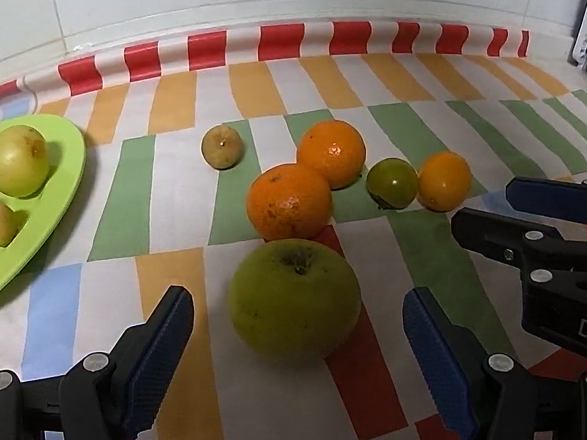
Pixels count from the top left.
[request] Width across the brownish fruit at pixel x=221, y=147, please. Tell me briefly.
[reply] Probably around 26mm.
[request] Length of the straight line joining the brownish fruit at pixel x=221, y=147 and the small orange fruit at pixel x=444, y=180? Tell me briefly.
[reply] About 131mm apart.
[request] Between the small green fruit at pixel x=392, y=182 and the big green apple, which is at greater depth? Answer in a sentence.
[reply] The farther one is the small green fruit.
[request] What is the Euclidean distance between the small green fruit at pixel x=392, y=182 and the big green apple at pixel x=294, y=298? Tell me briefly.
[reply] Somewhere around 100mm.
[request] Give me the depth of the small orange fruit at pixel x=444, y=180. Tell me briefly.
[reply] Roughly 187mm.
[request] Tell me the distance from the camera to the brownish fruit at pixel x=221, y=147. Tell me briefly.
[reply] About 212mm from the camera.
